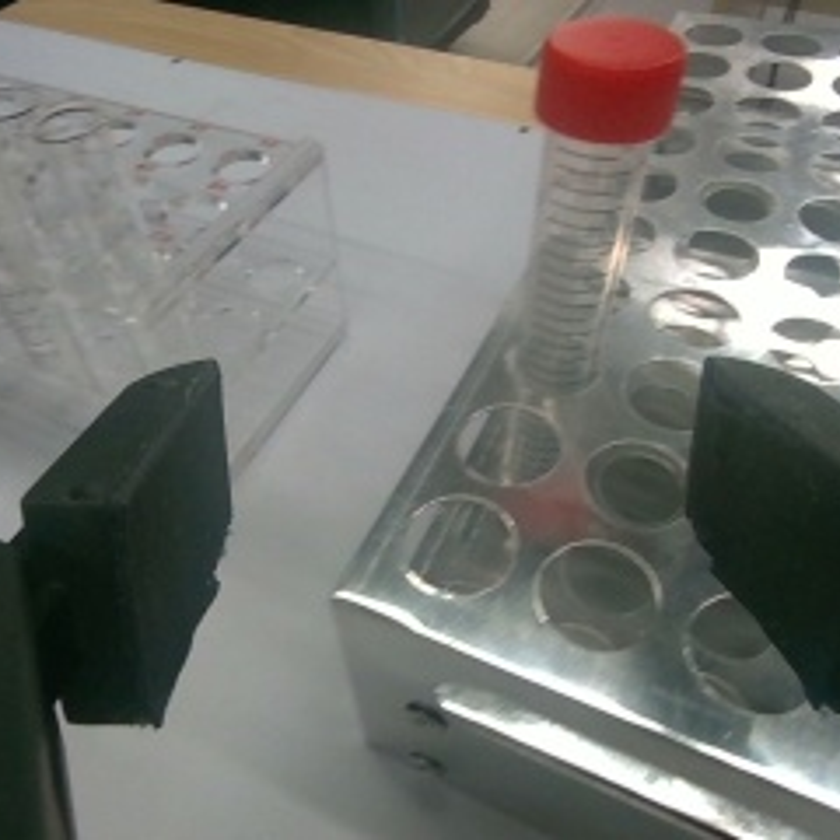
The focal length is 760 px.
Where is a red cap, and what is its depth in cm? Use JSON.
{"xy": [614, 57], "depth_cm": 10.5}
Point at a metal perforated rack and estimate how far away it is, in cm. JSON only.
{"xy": [572, 677], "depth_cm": 11.1}
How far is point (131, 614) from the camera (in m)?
0.07
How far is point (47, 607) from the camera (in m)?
0.07
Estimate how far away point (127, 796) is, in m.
0.17
